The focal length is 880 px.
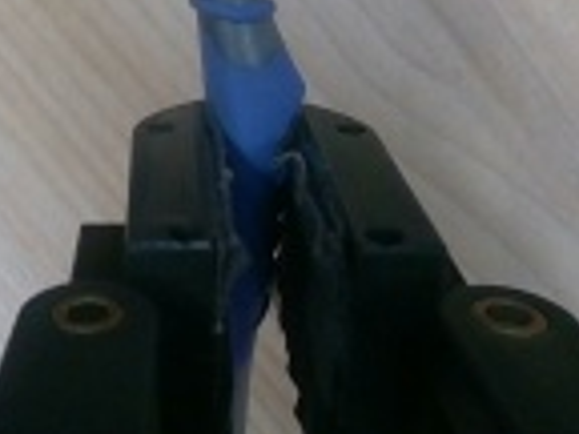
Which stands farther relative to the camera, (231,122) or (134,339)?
(231,122)

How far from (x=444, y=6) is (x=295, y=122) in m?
0.110

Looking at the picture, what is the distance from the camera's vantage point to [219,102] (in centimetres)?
9.6

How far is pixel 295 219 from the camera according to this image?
9.5 cm

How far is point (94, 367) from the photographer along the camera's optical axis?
0.217ft

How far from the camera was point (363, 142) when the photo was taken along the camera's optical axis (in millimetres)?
97

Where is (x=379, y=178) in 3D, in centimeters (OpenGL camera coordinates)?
(0.9, 0.4, -9.0)

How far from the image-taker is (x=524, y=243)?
199 mm

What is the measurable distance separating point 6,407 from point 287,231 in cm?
4.5

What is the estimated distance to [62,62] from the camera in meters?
0.187

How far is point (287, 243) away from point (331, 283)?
0.017m

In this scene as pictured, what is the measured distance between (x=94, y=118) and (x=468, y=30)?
8.6cm

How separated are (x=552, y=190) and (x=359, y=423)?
129 mm

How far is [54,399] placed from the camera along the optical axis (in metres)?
0.063

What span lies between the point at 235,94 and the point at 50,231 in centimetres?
10.2

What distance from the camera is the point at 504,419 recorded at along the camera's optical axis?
6.6 centimetres

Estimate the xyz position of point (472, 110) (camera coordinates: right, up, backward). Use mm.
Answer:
(39, 24, -199)

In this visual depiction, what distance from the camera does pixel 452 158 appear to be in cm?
19.8

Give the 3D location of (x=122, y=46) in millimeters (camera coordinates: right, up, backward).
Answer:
(-37, 38, -189)
